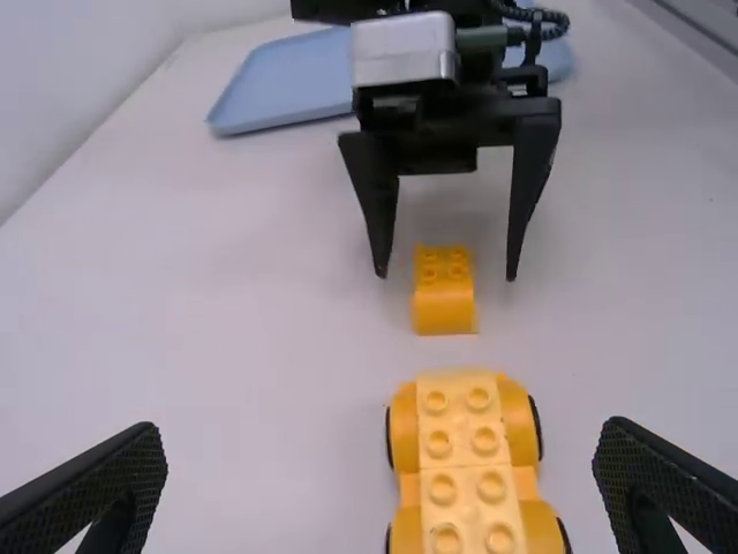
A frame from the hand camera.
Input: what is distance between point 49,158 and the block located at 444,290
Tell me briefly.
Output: Just about 51.2cm.
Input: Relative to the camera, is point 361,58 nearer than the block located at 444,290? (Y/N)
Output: Y
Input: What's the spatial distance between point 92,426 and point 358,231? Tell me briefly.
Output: roughly 19.8cm
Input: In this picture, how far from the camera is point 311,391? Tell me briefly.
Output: About 23.4cm.
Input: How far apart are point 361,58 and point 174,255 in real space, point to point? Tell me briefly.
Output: Somewhere around 23.2cm.
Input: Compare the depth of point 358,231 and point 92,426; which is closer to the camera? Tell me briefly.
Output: Point 92,426, I think.
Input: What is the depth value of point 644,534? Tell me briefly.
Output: Roughly 8.0cm from the viewpoint.
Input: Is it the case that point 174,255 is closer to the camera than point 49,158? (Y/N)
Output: Y
